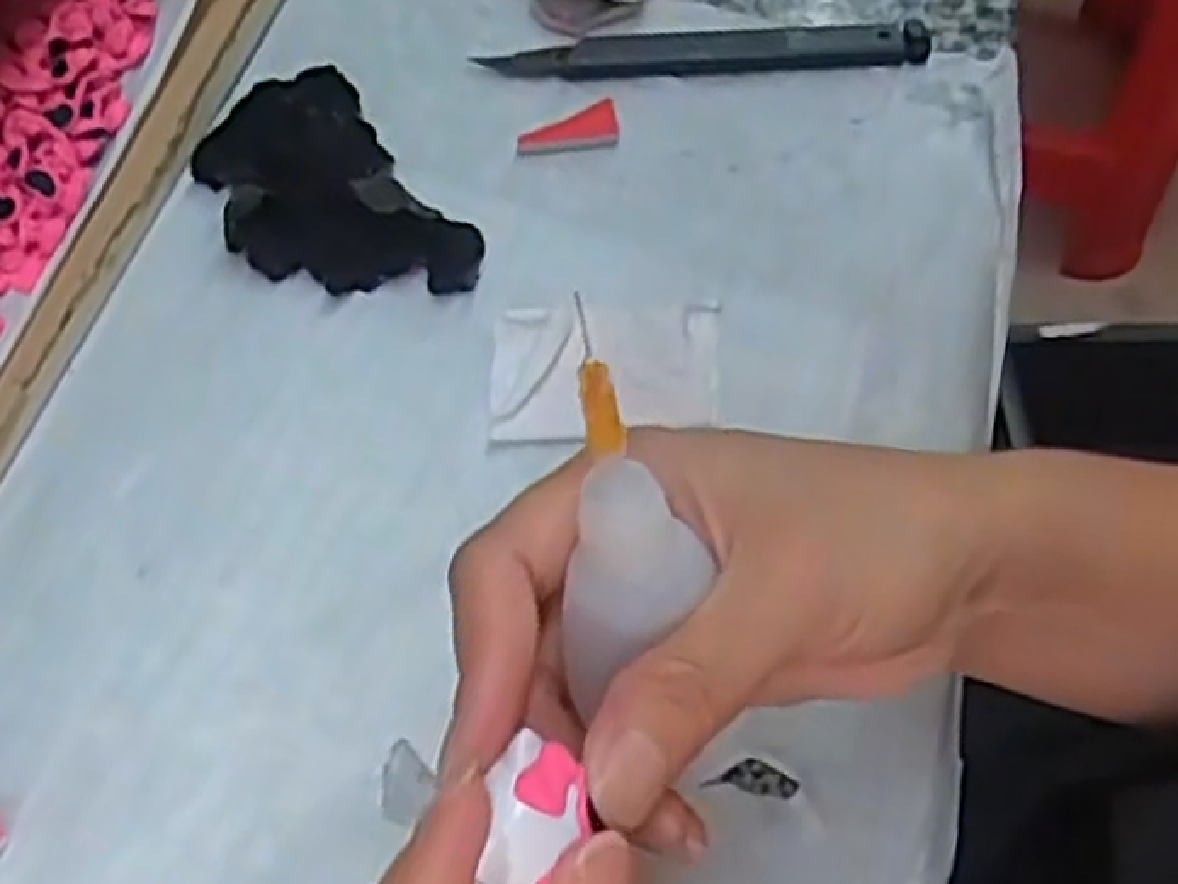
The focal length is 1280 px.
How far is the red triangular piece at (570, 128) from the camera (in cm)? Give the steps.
Opposite edges: (518, 137), (619, 124)
Actual span ≈ 3.3 cm
Span in pixels = √((619 - 518)² + (137 - 124)²) = 102 px
Distance = focal length · actual span / span in pixels = 1280 · 3.3 / 102 = 41.4 cm
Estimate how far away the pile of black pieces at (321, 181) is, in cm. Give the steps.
Opposite edges: (262, 80), (447, 295)
Actual span ≈ 8.6 cm
Span in pixels = √((447 - 262)² + (295 - 80)²) = 284 px
Distance = focal length · actual span / span in pixels = 1280 · 8.6 / 284 = 38.8 cm
